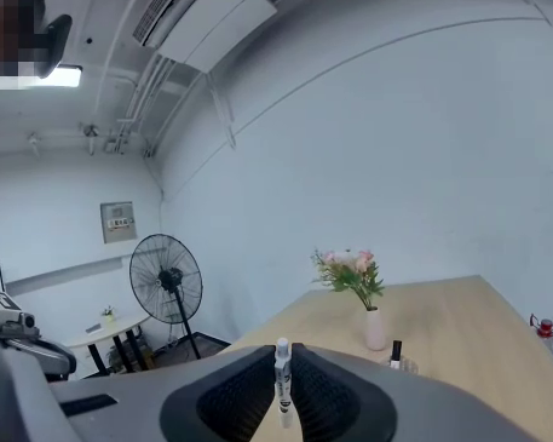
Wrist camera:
[request] How much distance separates the camera from point x=178, y=300?
[reply] The depth is 4.4 feet.
[request] Which sits closer to the camera, point x=397, y=228 or point x=251, y=121, in this frame?
[reply] That's point x=397, y=228.
[request] Let me know the depth of point x=275, y=367.
[reply] 0.3 feet or so.
[request] How far is point x=252, y=292 from me, looking through this camera?
[reply] It's 5.0 feet away.
[request] How far off is point x=202, y=315 from point x=252, y=292?
[reply] About 3.9 feet apart.
